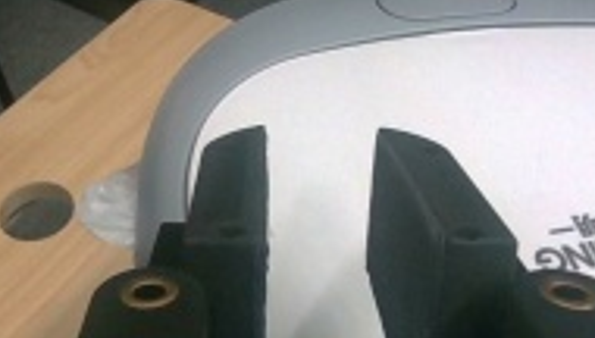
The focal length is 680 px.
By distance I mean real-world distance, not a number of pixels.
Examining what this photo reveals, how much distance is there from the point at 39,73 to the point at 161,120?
1351mm

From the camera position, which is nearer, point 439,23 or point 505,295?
point 505,295

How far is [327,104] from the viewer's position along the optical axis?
7.11 inches

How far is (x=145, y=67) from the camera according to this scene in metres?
0.547

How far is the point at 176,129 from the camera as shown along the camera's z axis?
0.165 metres

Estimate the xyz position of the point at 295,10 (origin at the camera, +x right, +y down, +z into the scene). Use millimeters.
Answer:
(-1, -47, 202)

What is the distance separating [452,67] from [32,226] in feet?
1.092

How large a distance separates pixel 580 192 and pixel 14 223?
1.203ft

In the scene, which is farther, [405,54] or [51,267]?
[51,267]

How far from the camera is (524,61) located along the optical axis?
0.648 ft

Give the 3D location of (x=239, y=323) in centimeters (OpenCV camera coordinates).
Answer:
(-0.7, 1.8, 7.9)

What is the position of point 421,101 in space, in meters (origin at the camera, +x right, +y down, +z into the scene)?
(0.033, -0.018, 0.187)

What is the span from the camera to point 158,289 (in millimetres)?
73

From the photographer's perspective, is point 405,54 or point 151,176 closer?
point 151,176

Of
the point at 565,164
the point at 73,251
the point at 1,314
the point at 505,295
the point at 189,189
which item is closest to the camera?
the point at 505,295

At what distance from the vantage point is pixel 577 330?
0.068 m

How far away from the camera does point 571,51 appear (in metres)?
0.201

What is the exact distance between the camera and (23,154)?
47.5 cm

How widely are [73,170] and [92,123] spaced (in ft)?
0.155

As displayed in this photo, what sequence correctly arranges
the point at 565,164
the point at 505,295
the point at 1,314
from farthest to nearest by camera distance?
the point at 1,314 > the point at 565,164 > the point at 505,295

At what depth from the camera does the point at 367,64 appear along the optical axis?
189 mm

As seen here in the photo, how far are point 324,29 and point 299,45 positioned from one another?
0.43 inches

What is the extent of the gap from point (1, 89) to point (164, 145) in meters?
1.016
